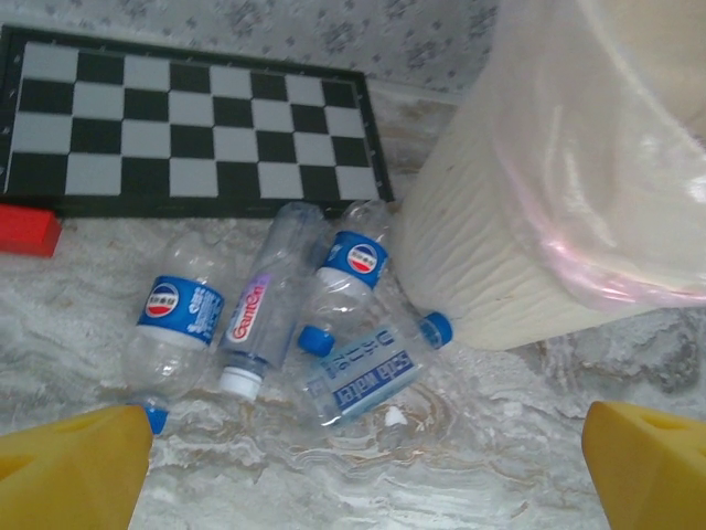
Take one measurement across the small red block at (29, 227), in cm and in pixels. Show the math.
Actual span ≈ 4.1 cm
Edge pixels: (26, 255), (32, 207)
Apparent span = √((32 − 26)² + (255 − 207)²) = 48 px
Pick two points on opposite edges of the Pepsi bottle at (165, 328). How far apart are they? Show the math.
Actual span ≈ 5.4 cm
Edge pixels: (140, 318), (208, 346)
Apparent span = √((208 − 140)² + (346 − 318)²) = 74 px
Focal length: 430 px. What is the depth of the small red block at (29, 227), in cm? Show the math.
Depth = focal length × actual span / apparent span = 430 × 4.1 / 48 = 36.7 cm
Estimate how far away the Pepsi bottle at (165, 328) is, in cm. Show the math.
Depth = focal length × actual span / apparent span = 430 × 5.4 / 74 = 31.4 cm
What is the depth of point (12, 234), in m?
0.336
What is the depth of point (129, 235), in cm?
39.3
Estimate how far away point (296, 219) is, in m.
0.401
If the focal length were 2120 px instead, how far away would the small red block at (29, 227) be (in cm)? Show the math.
Depth = focal length × actual span / apparent span = 2120 × 4.1 / 48 = 181.1 cm
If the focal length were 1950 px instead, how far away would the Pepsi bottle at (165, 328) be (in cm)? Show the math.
Depth = focal length × actual span / apparent span = 1950 × 5.4 / 74 = 142.3 cm
